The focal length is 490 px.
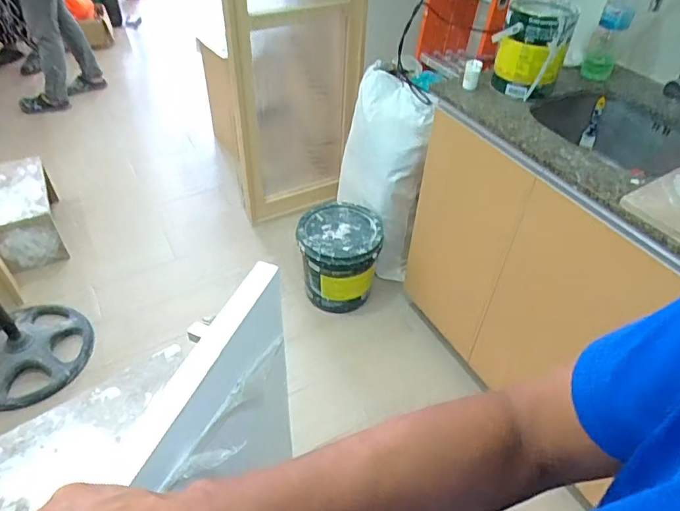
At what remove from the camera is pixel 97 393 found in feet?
3.066

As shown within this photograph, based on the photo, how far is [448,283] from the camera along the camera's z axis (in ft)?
5.531

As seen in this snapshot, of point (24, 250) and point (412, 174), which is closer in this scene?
point (412, 174)

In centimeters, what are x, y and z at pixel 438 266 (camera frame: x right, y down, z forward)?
(33.5, 3.7, 166.6)

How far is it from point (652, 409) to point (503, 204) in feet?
3.994

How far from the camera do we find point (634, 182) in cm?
96.9

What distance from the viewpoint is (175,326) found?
1.907 meters

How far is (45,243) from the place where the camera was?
191.2 centimetres

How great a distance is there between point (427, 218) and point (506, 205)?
25.2cm

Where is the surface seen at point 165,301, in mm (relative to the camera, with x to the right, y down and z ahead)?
(-716, 187, 2008)

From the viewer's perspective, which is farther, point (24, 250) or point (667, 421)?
point (24, 250)

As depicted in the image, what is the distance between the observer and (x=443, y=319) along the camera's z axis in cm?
175.3

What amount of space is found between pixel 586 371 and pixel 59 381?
1.698 meters

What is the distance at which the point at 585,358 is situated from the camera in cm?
31.0

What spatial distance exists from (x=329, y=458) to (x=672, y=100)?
1.233 m

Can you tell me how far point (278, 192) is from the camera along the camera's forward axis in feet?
7.356

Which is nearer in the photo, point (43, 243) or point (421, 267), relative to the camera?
point (421, 267)

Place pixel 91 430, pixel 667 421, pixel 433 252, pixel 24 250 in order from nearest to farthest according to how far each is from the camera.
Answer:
pixel 667 421 → pixel 91 430 → pixel 433 252 → pixel 24 250

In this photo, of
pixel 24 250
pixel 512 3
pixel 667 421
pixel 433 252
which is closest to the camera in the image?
pixel 667 421

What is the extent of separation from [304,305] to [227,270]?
0.484m

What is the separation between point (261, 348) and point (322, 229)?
1.274 metres

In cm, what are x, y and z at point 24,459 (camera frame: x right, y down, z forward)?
(-54.4, 35.0, 84.3)

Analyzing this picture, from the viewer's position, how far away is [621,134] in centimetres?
127.1
